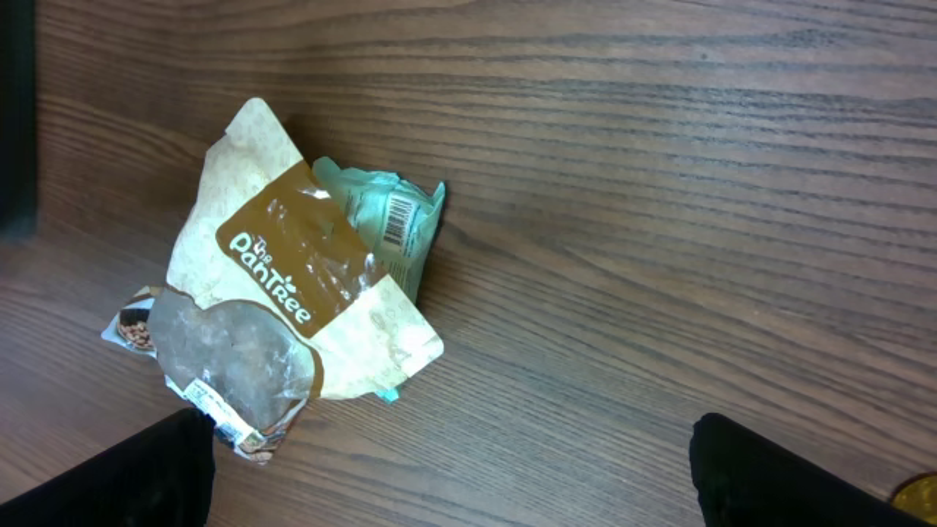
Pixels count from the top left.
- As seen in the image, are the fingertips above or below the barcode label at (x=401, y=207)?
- below
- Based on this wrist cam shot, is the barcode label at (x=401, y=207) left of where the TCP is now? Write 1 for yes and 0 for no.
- 1
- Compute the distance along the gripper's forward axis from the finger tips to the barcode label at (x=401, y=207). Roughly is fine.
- approximately 17 centimetres
